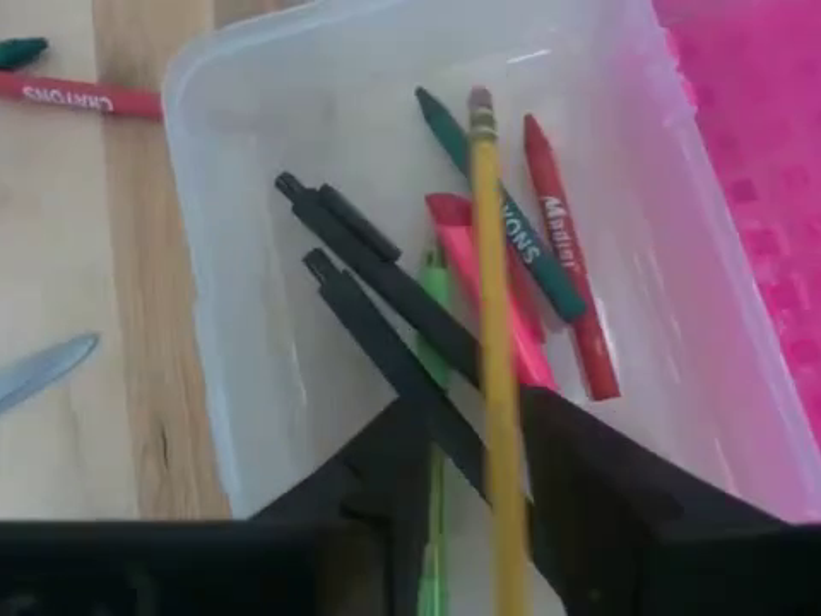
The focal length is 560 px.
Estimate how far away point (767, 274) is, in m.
0.17
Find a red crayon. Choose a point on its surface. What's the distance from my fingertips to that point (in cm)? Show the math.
Where the fingertips would meet: at (480, 408), depth ~ 10.9 cm
Red crayon: at (592, 351), depth ~ 15.8 cm
Forward = object depth - fingertip depth = 15.8 - 10.9 = 4.9 cm
Right of the fingertips ~ 3.7 cm
Down from the fingertips ~ -0.8 cm
Distance = sqrt(forward**2 + right**2 + down**2) = sqrt(4.9**2 + 3.7**2 + (-0.8)**2) = 6.2 cm
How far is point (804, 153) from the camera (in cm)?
17.3
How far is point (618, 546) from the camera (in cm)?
6.6
